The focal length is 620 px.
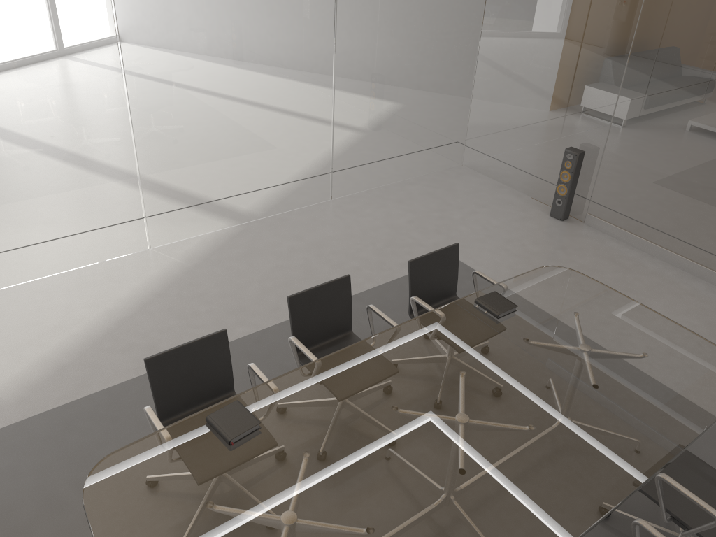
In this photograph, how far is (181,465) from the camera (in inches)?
97.3

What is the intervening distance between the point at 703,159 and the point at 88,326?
16.1ft

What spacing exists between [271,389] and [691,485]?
200cm

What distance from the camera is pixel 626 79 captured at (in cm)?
534

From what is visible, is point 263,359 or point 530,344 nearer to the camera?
point 530,344

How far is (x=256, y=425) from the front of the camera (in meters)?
2.64

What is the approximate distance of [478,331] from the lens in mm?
3321

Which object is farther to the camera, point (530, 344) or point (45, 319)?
point (45, 319)

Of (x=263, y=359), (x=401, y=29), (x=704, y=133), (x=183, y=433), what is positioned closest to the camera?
(x=183, y=433)

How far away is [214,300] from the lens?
185 inches

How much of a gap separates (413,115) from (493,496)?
15.5 feet

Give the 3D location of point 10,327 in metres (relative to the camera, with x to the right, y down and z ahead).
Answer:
(-2.41, 0.41, 4.31)

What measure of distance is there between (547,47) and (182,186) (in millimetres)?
3633

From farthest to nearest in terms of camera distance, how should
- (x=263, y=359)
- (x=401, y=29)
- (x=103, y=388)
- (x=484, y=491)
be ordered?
(x=401, y=29), (x=263, y=359), (x=103, y=388), (x=484, y=491)

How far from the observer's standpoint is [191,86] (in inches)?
192

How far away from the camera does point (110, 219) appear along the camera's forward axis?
4.97m

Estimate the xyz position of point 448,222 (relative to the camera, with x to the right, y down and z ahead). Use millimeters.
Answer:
(874, -442, 5982)

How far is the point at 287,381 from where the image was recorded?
292 cm

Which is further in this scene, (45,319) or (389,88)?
(389,88)

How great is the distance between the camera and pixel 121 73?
4514 millimetres

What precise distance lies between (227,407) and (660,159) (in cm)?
437

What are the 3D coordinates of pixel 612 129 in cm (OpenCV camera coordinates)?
(229, -125, 558)

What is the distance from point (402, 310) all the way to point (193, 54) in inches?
99.8
